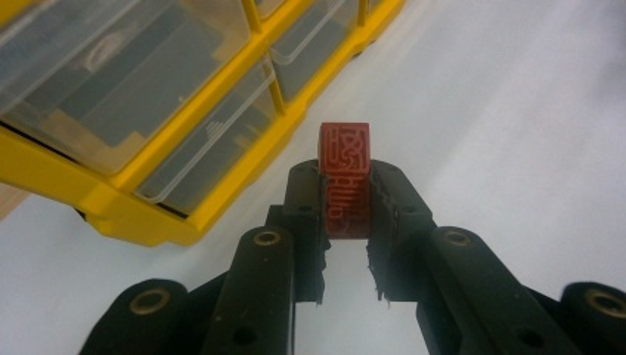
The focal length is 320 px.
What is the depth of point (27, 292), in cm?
27.0
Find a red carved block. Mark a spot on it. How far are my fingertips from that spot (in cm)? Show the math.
Where the fingertips would meet: at (342, 196), depth ≈ 11.2 cm
Red carved block: at (344, 178), depth ≈ 10.6 cm
Ahead = object depth - fingertip depth = 10.6 - 11.2 = -0.6 cm
Right of the fingertips ≈ 0.0 cm
Down from the fingertips ≈ -0.6 cm
Distance = √(ahead² + right² + down²) = √((-0.6)² + 0.0² + (-0.6)²) = 0.8 cm
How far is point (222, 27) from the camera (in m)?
0.167
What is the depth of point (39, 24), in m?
0.102
